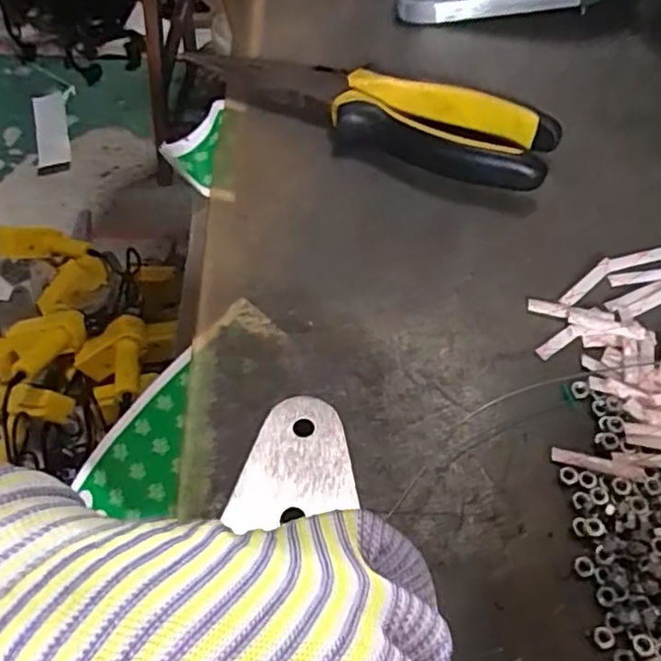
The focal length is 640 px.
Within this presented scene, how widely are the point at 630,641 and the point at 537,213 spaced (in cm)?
18.4

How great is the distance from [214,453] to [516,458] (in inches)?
4.59

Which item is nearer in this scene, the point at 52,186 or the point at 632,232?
the point at 632,232

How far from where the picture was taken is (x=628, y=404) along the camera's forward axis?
0.243m

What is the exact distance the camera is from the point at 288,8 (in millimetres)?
370

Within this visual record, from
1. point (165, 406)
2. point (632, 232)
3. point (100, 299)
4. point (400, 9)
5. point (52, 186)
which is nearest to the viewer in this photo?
point (165, 406)

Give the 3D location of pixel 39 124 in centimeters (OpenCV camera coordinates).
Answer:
(-61.5, -43.1, 143.4)

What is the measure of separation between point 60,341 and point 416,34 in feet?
2.563

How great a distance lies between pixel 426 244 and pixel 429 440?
3.66 inches

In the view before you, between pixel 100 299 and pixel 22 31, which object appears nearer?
pixel 100 299

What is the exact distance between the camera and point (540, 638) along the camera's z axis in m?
0.208

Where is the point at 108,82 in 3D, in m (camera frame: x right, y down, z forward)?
(-0.490, -0.544, 1.504)

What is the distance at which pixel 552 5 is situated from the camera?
1.172 feet

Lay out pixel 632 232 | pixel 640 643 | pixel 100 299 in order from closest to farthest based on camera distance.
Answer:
pixel 640 643
pixel 632 232
pixel 100 299

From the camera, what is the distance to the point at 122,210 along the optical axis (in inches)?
52.22

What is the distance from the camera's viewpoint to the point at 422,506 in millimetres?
233

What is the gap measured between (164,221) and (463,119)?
3.438 ft

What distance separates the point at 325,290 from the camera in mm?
280

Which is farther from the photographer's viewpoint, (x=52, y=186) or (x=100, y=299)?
(x=52, y=186)

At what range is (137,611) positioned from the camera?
140 millimetres

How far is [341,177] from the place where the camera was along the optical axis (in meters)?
0.315

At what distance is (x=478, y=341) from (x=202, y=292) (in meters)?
0.119

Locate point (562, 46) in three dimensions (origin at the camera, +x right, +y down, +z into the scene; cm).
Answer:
(12.7, -15.4, 36.2)
